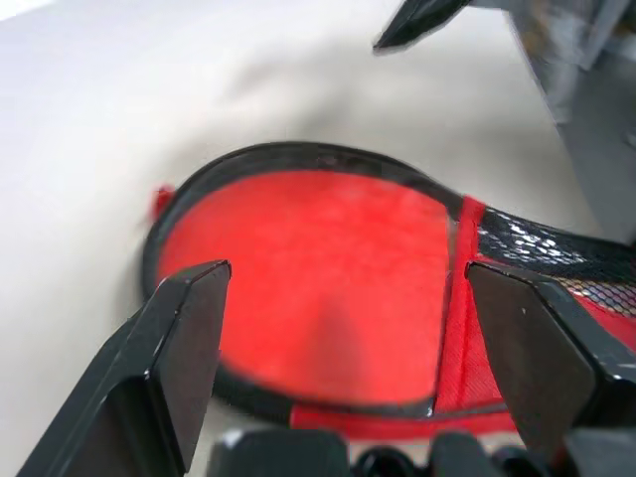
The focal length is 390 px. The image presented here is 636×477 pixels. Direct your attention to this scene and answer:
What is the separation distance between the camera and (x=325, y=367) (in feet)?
0.532

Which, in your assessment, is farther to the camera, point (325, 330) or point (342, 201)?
point (342, 201)

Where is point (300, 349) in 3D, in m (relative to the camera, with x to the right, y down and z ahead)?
(-0.006, 0.045, 0.166)

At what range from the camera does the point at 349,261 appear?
0.203 meters

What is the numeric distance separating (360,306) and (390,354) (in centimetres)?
2.6

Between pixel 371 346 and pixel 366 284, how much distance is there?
33mm

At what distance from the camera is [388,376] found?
6.32 inches

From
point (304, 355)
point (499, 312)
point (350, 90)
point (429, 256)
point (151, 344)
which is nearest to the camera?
point (151, 344)

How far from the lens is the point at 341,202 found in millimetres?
234

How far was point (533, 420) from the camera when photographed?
72mm

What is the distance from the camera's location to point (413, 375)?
0.161 meters

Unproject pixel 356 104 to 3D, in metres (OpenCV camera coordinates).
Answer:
(0.036, -0.122, 0.338)

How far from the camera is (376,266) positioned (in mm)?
202

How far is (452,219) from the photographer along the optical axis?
0.225m

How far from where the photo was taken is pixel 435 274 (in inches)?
7.80

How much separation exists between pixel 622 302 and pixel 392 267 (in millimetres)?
111

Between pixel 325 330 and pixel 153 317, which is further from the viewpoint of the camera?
pixel 325 330

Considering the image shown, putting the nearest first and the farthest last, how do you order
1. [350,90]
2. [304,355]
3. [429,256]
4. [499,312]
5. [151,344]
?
[151,344] < [499,312] < [304,355] < [429,256] < [350,90]

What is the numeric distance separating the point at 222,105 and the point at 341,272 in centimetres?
20.3

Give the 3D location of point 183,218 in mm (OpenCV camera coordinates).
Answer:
(-72, -15, 214)

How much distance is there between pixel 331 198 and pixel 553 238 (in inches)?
4.95

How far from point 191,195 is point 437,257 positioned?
142 millimetres

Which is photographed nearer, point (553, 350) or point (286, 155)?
point (553, 350)
